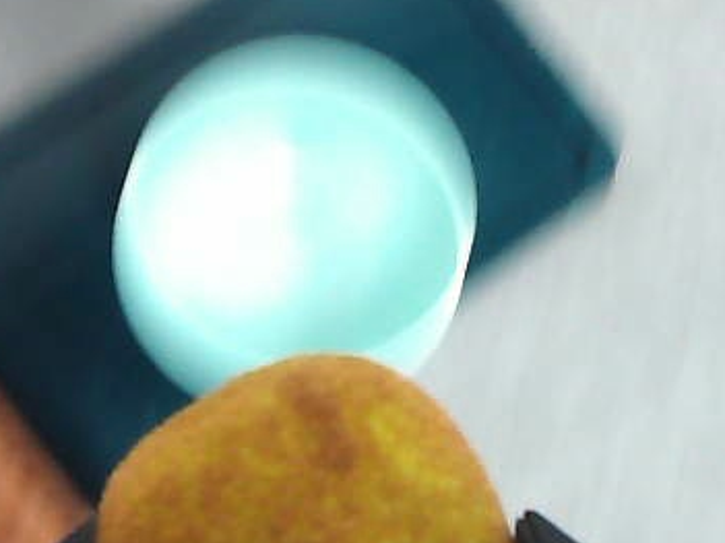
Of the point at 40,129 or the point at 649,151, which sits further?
the point at 649,151

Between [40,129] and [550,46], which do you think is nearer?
[40,129]

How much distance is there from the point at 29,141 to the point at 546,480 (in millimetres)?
249

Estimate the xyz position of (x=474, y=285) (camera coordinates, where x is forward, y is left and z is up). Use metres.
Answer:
(0.392, -0.046, -0.006)

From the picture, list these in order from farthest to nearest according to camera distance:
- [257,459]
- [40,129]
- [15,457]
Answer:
[40,129] → [15,457] → [257,459]

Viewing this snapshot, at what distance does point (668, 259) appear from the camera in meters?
0.40

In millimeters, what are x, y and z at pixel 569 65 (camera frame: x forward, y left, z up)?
(409, -87, 88)

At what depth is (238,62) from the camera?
15.35 inches

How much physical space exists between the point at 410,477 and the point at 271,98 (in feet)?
0.87

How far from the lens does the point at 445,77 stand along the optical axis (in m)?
0.40

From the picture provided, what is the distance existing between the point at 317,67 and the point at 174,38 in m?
0.06

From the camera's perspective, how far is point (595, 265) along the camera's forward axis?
15.74 inches

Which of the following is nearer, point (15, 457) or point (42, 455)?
point (15, 457)

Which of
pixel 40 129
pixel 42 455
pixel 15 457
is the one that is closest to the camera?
pixel 15 457

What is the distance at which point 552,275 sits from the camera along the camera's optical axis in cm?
39.7

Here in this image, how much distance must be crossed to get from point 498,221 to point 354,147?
72 mm

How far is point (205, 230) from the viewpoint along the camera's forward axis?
0.36 metres

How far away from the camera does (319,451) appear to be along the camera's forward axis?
0.11 m

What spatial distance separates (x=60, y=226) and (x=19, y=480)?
0.11 meters

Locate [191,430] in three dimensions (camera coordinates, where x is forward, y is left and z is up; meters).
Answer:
(0.113, 0.021, -0.019)

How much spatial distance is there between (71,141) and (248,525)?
305 millimetres

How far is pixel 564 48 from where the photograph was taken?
0.41 meters

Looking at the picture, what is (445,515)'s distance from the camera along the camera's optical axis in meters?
0.10
